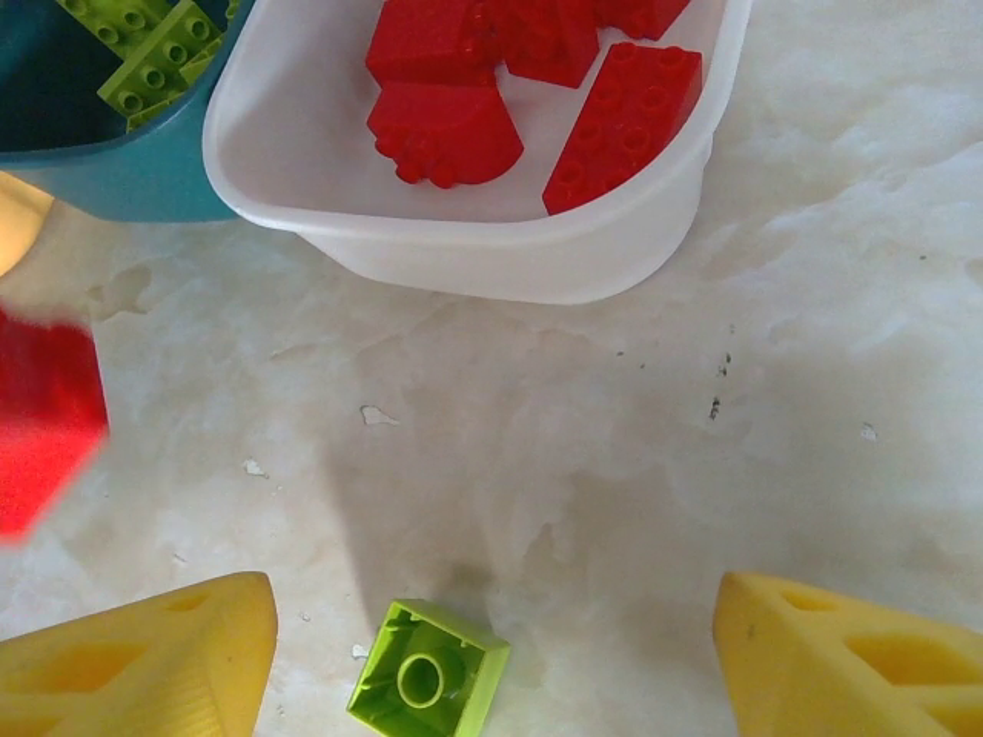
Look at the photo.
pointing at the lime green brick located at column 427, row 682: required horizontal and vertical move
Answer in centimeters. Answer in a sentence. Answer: 1.8cm left and 7.5cm down should do it.
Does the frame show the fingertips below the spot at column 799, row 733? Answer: No.
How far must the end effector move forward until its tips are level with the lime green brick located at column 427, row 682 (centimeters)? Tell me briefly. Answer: 4.3cm forward.
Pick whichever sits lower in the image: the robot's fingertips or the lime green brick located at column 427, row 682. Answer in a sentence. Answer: The lime green brick located at column 427, row 682 is lower in the image.
